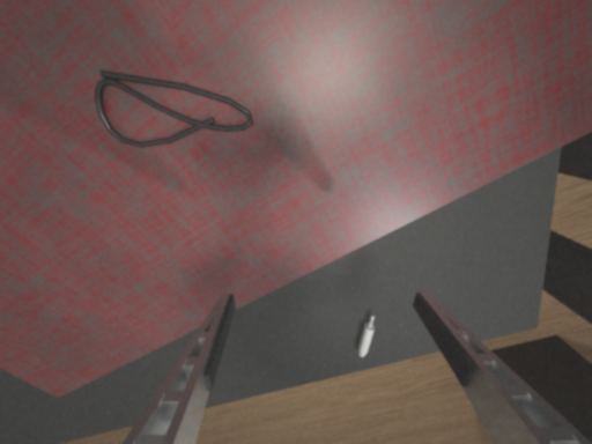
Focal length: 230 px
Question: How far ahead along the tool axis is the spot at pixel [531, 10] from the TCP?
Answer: 6.8 centimeters

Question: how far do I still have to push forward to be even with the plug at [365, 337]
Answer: 5.9 centimeters

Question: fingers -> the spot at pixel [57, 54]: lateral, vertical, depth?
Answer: 14.3 centimeters left, 11.3 centimeters up, 6.7 centimeters forward

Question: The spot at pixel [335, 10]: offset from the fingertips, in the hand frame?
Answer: 0.7 centimeters right, 13.3 centimeters up, 6.8 centimeters forward

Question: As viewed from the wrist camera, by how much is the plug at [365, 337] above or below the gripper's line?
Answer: 10.6 centimeters down

